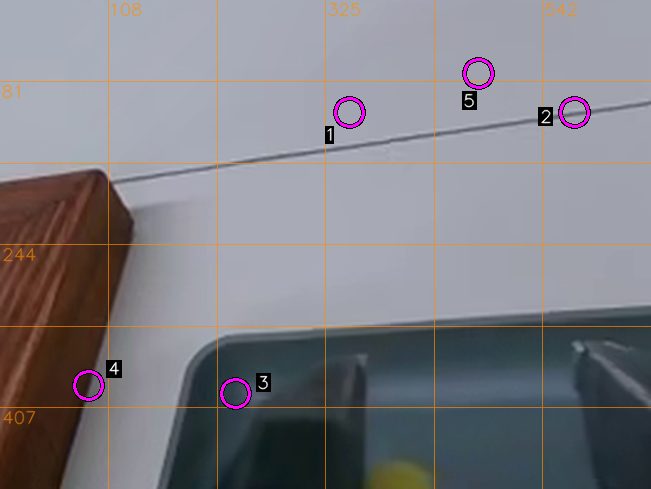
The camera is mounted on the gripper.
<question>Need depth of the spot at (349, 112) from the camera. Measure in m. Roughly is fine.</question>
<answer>Close to 0.20 metres.</answer>
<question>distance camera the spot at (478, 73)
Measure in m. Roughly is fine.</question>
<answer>It's roughly 0.20 metres from the lens.</answer>
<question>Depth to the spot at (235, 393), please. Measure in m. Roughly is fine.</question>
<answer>The camera is 0.15 metres from the spot at (235, 393).</answer>
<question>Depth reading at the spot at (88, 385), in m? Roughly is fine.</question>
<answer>It's about 0.17 metres away.</answer>
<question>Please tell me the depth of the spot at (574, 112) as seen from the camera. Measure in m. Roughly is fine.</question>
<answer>Close to 0.19 metres.</answer>
